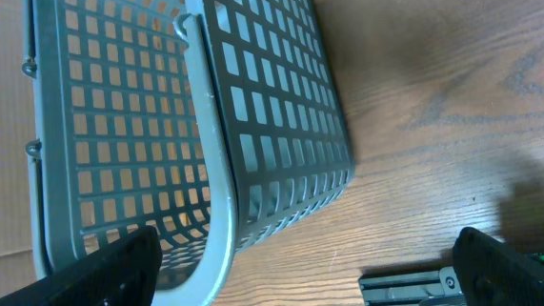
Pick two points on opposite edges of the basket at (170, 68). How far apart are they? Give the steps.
Real size ≈ 31.1 cm
Edges: (38, 133), (346, 133)
Size in pixels = 346 - 38 = 308 px
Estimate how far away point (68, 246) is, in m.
0.26
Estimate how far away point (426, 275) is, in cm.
35.0
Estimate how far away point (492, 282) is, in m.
0.08
